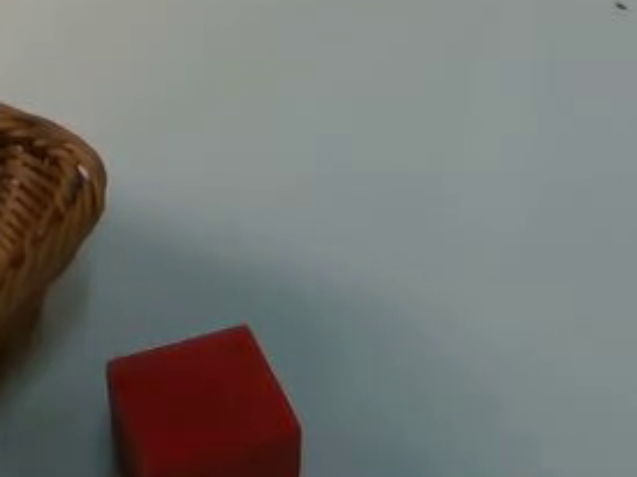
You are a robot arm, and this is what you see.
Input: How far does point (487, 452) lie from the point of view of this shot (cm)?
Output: Around 48.9 centimetres
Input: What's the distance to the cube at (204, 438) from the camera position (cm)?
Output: Around 42.7 centimetres
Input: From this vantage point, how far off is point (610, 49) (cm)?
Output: Around 67.1 centimetres
